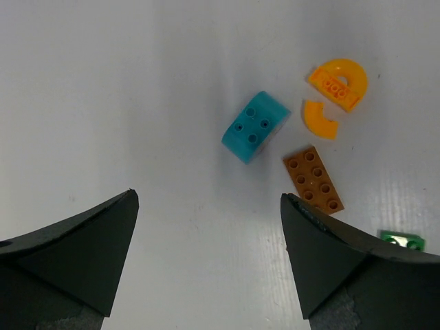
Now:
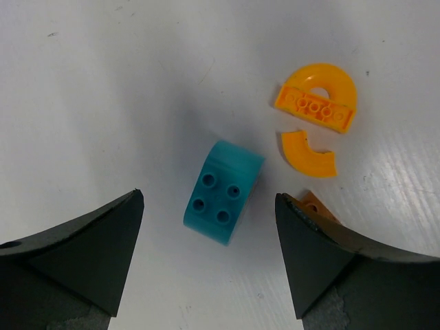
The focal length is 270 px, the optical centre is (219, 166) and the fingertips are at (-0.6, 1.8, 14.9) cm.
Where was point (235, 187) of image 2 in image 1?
[266, 122]
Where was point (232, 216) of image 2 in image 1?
[258, 140]
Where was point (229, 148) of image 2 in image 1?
[268, 98]
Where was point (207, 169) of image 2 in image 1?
[251, 105]
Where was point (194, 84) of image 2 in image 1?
[254, 49]
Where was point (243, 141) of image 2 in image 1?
[278, 97]
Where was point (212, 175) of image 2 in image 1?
[253, 109]
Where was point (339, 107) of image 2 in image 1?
[351, 93]
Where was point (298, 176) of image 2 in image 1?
[308, 133]
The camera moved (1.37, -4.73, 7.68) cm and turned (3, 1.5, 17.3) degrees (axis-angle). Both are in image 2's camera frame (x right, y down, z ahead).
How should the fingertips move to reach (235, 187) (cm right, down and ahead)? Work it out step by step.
Match in image 1: (266, 122)
Lens distortion: small
Without the rotation = (266, 122) rotated by (-3, -1.5, -17.3) degrees = (246, 126)
Disparity in y = 126 − 187 = -61 px
Pixels from centre = 126 − 166 = -40 px
Depth = (focal length × move down − pixels from centre × move ahead) / disparity = (270 × (-4.73) − (-40) × 7.68) / (-61) = (-1277.1 − (-307.2)) / (-61) = -969.9 / (-61) = 15.9 cm
Right of the camera = (x − centre x) × depth / focal length = (235 − 219) × 15.9 / 270 = 0.9 cm
Down from the camera = (y − centre y) × depth / focal length = (187 − 166) × 15.9 / 270 = 1.2 cm
Offset = (right, down, depth) − fingertips = (0.9, 1.2, 15.9) − (-0.6, 1.8, 14.9) = (1.5, -0.6, 1.0) cm
Would the fingertips close on that exact spot? maybe
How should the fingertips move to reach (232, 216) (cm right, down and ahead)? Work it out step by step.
Match in image 1: (258, 140)
Lens distortion: small
Without the rotation = (258, 140) rotated by (-3, -1.5, -17.3) degrees = (243, 145)
Disparity in y = 145 − 216 = -71 px
Pixels from centre = 145 − 166 = -21 px
Depth = (focal length × move down − pixels from centre × move ahead) / disparity = (270 × (-4.73) − (-21) × 7.68) / (-71) = (-1277.1 − (-161.28)) / (-71) = -1115.82 / (-71) = 15.7 cm
Right of the camera = (x − centre x) × depth / focal length = (232 − 219) × 15.7 / 270 = 0.8 cm
Down from the camera = (y − centre y) × depth / focal length = (216 − 166) × 15.7 / 270 = 2.9 cm
Offset = (right, down, depth) − fingertips = (0.8, 2.9, 15.7) − (-0.6, 1.8, 14.9) = (1.4, 1.1, 0.8) cm
Would the fingertips close on that exact spot? maybe
